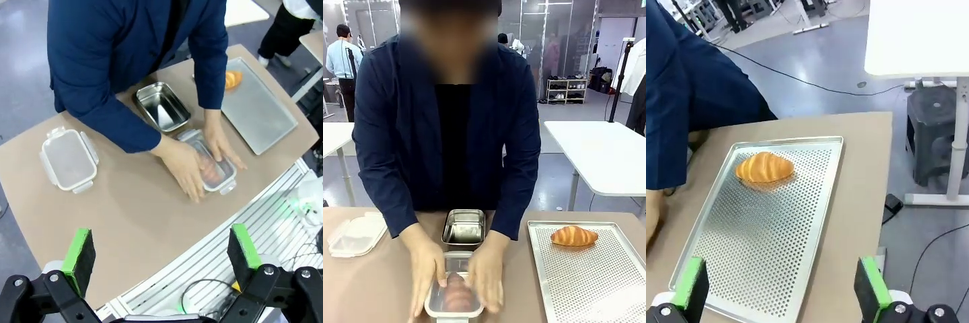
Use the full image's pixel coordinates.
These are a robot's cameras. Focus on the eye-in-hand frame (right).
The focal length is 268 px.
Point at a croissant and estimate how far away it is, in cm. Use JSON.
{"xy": [762, 167], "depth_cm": 55.9}
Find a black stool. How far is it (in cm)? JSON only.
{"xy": [934, 133], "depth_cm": 106.3}
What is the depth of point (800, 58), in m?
2.67
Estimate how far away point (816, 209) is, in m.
0.49
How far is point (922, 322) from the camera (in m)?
0.09
